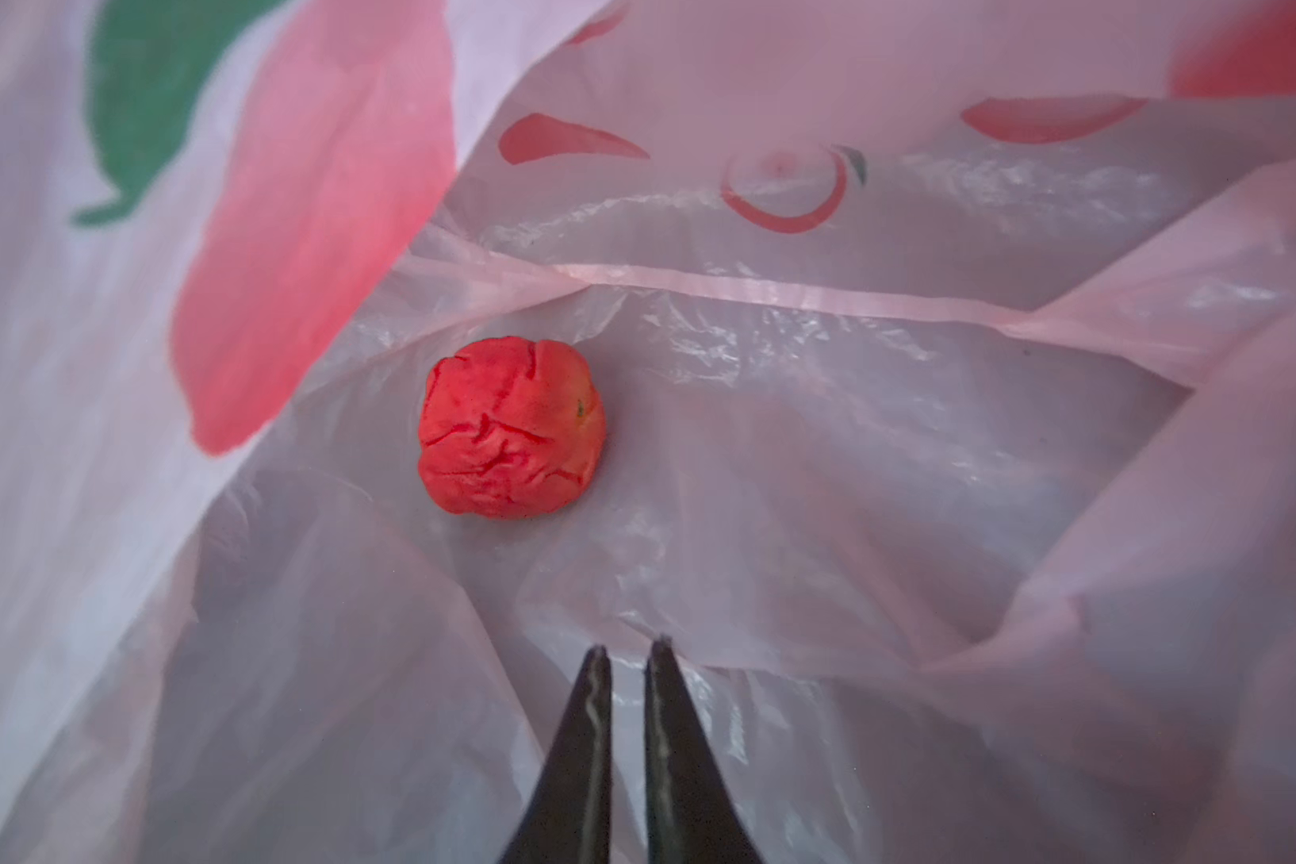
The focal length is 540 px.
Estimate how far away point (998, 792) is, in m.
0.136
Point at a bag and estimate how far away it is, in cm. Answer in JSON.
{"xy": [974, 320], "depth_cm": 21.1}
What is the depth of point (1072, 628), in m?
0.149
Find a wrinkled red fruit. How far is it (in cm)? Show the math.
Location: (514, 422)
Endpoints: (418, 427), (605, 427)
Apparent size = 605 − 418 = 187 px
Physical size ≈ 7.4 cm
Distance from the camera = focal length × physical size ÷ apparent size = 540 × 7.4 ÷ 187 = 21.4 cm
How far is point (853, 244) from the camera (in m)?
0.254
